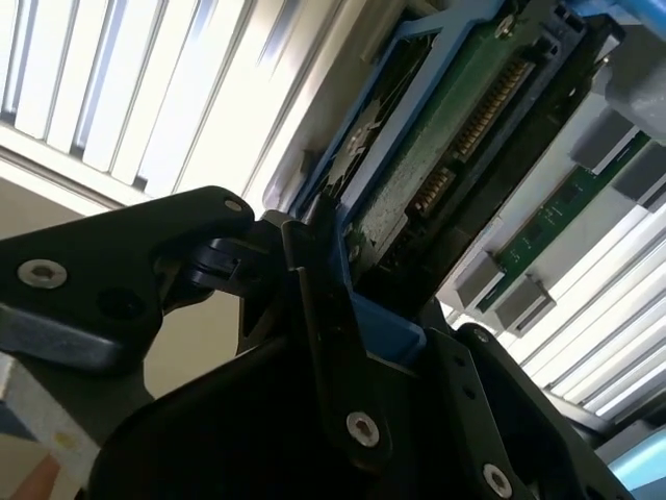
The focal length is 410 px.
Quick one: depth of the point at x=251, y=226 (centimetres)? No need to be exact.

11 centimeters

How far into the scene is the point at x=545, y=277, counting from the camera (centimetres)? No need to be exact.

28 centimeters

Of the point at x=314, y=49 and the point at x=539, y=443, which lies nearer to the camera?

the point at x=539, y=443

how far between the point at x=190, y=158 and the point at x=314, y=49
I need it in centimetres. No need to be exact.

10 centimeters

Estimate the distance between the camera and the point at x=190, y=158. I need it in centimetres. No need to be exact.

26 centimeters

